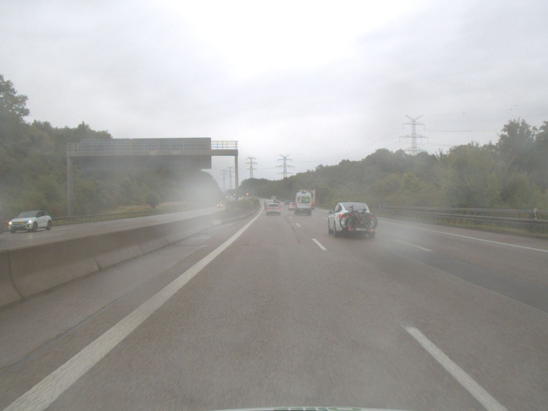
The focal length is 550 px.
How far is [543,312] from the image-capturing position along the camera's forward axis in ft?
25.9

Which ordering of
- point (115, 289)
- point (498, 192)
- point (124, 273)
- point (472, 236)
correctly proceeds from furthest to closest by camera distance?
1. point (498, 192)
2. point (472, 236)
3. point (124, 273)
4. point (115, 289)

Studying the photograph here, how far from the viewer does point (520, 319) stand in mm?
7428

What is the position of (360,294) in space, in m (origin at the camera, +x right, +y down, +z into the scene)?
(1.49, 1.46, 9.51)

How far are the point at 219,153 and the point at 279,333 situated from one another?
5858 cm

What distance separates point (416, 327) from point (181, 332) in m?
2.88

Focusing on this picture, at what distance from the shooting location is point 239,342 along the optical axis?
20.2 ft

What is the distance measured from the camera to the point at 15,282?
350 inches

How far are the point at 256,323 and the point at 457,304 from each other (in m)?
3.33

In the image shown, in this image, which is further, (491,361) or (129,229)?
(129,229)

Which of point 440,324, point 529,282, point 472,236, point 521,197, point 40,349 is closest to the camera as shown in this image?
point 40,349

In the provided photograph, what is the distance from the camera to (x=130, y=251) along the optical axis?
15465 millimetres

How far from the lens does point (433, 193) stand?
71235 mm

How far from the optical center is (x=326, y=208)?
2370 cm

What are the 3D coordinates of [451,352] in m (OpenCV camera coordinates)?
(1.85, 1.46, 5.70)

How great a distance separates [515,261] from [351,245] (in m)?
9.30

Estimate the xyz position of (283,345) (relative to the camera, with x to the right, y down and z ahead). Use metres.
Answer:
(0.11, 1.46, 6.05)

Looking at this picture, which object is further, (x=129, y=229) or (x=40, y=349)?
(x=129, y=229)

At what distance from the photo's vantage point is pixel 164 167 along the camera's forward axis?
65.9m

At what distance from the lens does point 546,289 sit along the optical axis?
9888 mm

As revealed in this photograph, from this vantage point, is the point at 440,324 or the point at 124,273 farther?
the point at 124,273

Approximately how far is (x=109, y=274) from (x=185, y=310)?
189 inches

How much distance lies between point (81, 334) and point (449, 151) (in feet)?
211
